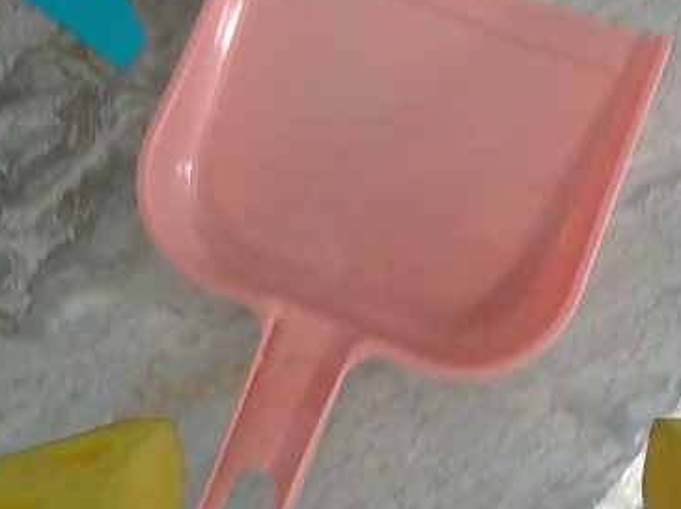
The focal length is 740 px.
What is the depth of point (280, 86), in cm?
24.7
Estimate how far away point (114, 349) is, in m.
0.247
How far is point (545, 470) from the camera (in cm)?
23.9
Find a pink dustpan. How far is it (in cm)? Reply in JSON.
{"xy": [390, 138], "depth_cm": 24.5}
